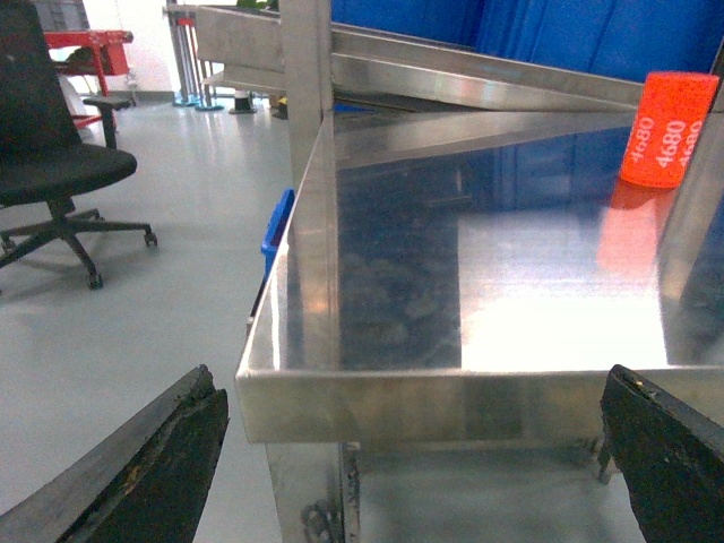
* **the capacitor actual length:** 3.6 inches
* **distance from camera to the capacitor:** 14.4 inches
